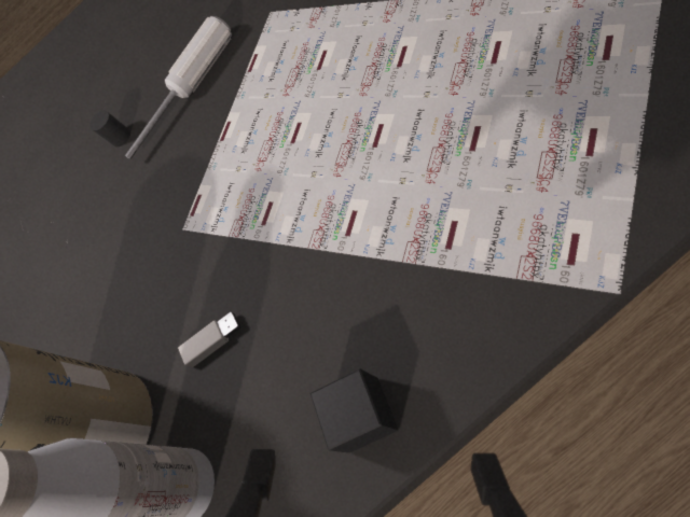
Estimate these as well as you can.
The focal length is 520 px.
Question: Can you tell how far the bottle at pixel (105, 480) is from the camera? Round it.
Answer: approximately 0.24m

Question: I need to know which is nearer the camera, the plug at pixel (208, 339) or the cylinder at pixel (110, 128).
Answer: the plug

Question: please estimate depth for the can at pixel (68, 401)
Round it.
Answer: approximately 0.28m

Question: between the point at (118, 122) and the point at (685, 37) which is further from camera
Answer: the point at (118, 122)

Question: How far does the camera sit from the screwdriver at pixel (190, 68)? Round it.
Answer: approximately 0.43m

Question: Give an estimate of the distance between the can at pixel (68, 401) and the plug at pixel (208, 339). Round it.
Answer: approximately 0.09m

